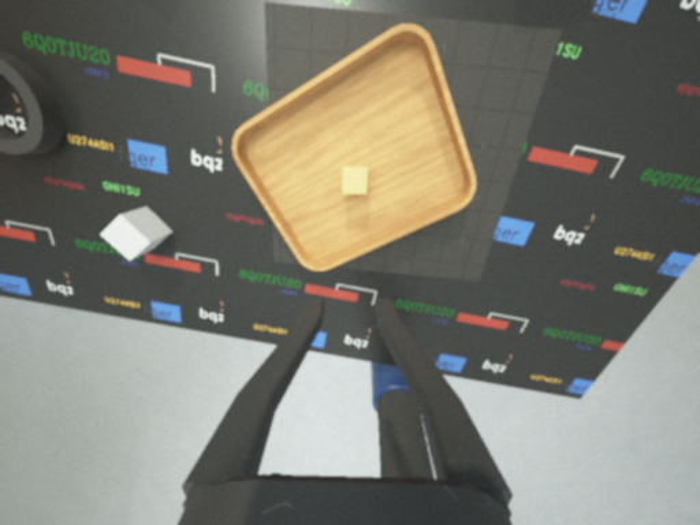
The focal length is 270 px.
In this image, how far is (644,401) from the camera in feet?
5.481

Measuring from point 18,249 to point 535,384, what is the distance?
0.870m

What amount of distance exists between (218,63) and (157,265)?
0.291 metres

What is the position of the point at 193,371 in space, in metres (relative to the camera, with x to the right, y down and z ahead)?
(-1.010, 0.701, 1.725)

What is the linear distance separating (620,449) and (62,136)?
309.0cm

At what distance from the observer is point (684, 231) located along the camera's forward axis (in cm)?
35.3

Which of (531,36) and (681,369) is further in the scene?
(681,369)

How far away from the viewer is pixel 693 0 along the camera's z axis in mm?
260

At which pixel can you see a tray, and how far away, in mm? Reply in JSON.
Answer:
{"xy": [360, 126], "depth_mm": 313}

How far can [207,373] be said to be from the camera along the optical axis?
1730mm

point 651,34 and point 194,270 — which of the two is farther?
point 194,270

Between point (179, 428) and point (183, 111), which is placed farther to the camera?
point (179, 428)

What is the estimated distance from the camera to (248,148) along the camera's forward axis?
32.9 cm

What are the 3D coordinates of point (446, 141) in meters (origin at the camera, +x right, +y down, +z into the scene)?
(0.114, -0.143, 0.316)

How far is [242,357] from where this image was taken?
5.438 feet

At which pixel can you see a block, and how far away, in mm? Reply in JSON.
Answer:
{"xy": [354, 179], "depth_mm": 310}

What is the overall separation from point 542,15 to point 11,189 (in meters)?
0.681

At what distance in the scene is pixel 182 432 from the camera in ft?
6.552

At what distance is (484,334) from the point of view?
435mm
